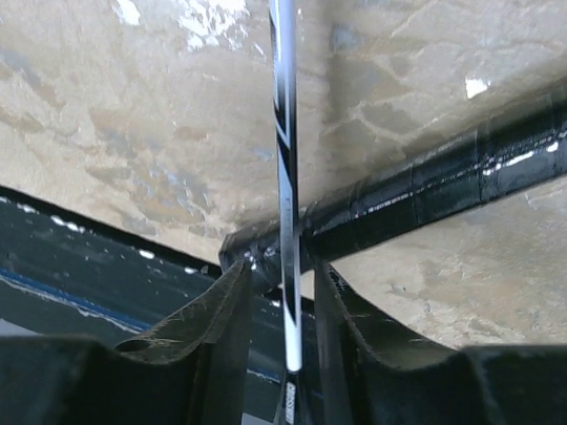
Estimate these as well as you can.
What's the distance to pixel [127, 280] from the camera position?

23 cm

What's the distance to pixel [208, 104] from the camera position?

16 cm

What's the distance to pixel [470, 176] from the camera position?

13 cm

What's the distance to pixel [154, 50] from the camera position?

15 cm

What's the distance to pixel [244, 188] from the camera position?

18 cm

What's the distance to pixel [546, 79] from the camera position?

13 cm

